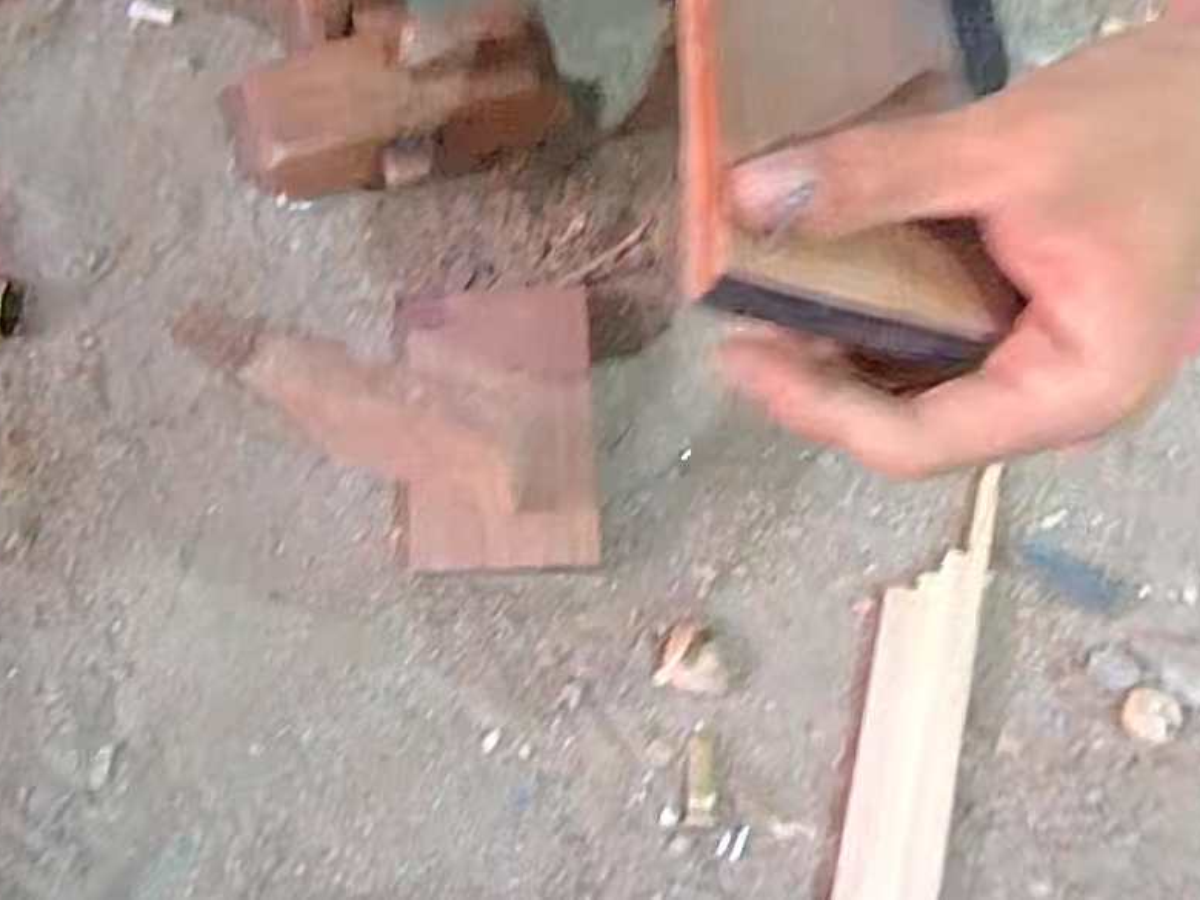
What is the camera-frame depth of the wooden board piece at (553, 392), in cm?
38.9
